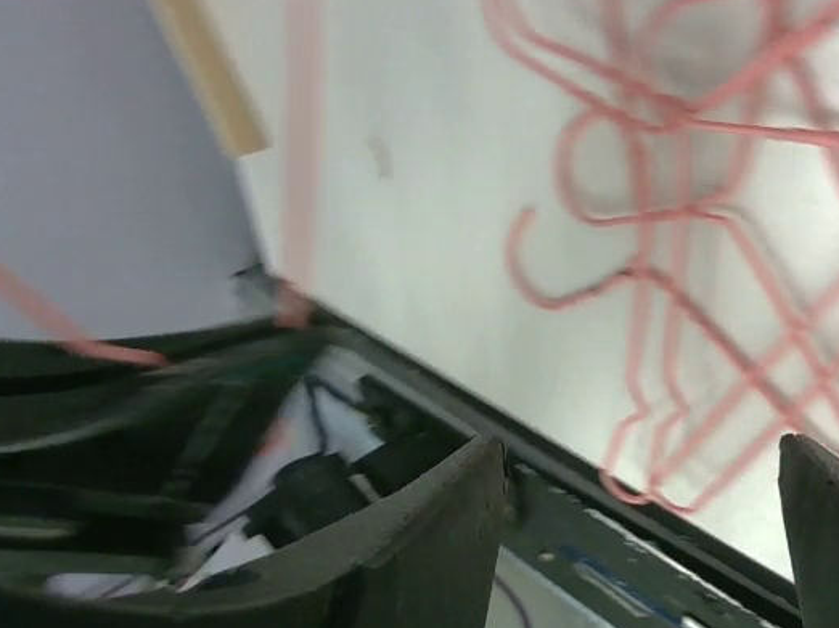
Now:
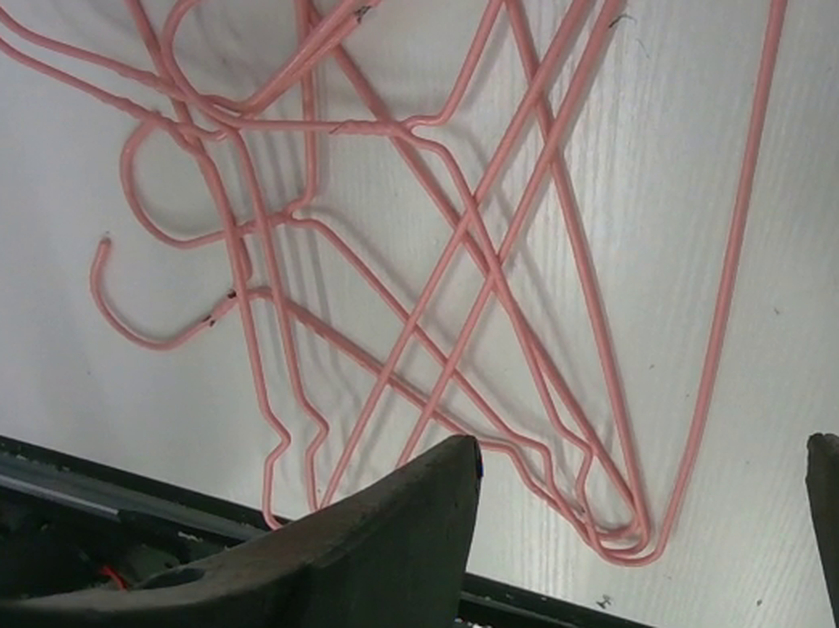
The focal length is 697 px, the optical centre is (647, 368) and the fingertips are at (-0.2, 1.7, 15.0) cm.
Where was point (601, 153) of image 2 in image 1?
out of view
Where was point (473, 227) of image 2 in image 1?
out of view
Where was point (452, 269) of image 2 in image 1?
out of view
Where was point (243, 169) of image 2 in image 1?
[668, 162]
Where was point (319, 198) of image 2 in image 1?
[734, 197]
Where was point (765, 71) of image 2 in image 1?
out of view
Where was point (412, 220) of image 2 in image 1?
[824, 231]
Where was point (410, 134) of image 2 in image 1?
out of view
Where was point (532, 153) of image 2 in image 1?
out of view
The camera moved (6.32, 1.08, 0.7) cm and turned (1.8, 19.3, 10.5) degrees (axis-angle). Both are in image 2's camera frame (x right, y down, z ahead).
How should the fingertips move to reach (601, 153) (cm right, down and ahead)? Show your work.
In image 1: out of view, so can't triangulate
Depth ≈ 26.3 cm
Right of the camera = (x - centre x) × depth / focal length = (601 - 647) × 26.3 / 697 = -1.7 cm
Down from the camera = (y - centre y) × depth / focal length = (153 - 368) × 26.3 / 697 = -8.1 cm
From the fingertips = (right, down, depth) - fingertips = (-1.7, -8.1, 26.3) - (-0.2, 1.7, 15.0) = (-1.5, -9.8, 11.3) cm
Would closing now pinch that exact spot? no
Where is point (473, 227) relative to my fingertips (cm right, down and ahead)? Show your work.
In image 1: out of view, so can't triangulate
Depth ≈ 29.2 cm
Right of the camera = (x - centre x) × depth / focal length = (473 - 647) × 29.2 / 697 = -7.3 cm
Down from the camera = (y - centre y) × depth / focal length = (227 - 368) × 29.2 / 697 = -5.9 cm
From the fingertips = (right, down, depth) - fingertips = (-7.3, -5.9, 29.2) - (-0.2, 1.7, 15.0) = (-7.1, -7.6, 14.2) cm
Would closing now pinch that exact spot? no
